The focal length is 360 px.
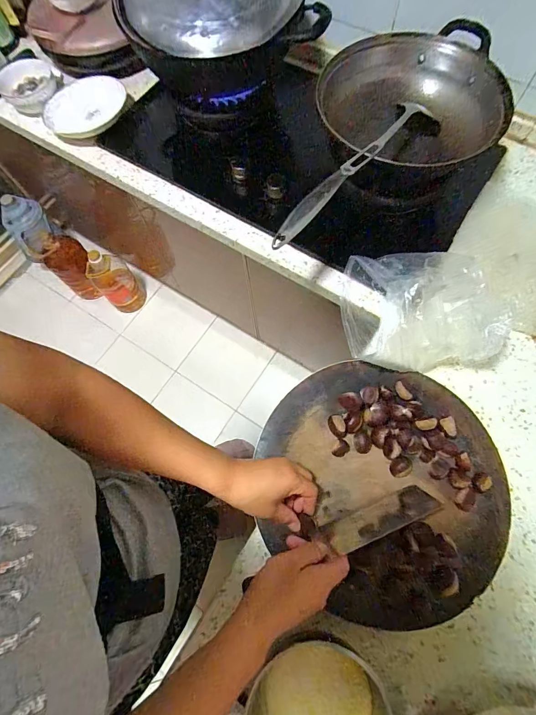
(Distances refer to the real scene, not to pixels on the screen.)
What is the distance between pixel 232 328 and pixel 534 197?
1.065 metres

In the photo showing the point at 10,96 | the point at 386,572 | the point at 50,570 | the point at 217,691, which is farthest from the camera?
the point at 10,96

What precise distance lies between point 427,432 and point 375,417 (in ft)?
0.268

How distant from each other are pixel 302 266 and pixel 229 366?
82.6 centimetres

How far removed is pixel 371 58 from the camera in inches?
25.99

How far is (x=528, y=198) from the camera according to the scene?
2.375ft

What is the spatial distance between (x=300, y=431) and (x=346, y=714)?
1.169 ft

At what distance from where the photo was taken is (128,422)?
367mm

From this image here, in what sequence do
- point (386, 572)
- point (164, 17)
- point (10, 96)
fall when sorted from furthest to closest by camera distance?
point (10, 96) → point (164, 17) → point (386, 572)

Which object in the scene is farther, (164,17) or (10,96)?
(10,96)

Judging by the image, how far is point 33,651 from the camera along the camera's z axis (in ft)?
0.661

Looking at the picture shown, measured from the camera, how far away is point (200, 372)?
57.90 inches

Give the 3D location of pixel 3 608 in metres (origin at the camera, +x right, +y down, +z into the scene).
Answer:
(-0.142, 0.135, 0.192)

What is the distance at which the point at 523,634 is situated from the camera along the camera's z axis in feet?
1.596

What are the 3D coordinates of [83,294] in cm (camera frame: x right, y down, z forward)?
(-81.8, -27.7, 158.0)

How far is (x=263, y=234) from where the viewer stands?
2.383ft

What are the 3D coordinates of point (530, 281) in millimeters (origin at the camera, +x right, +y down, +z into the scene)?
(481, -139, 654)

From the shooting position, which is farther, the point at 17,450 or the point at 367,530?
the point at 367,530

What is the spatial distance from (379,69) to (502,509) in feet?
2.567

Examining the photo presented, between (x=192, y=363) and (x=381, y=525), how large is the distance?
110.8 centimetres

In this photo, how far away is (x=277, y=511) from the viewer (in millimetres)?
462

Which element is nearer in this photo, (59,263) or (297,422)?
(297,422)

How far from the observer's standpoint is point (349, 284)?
0.681 m
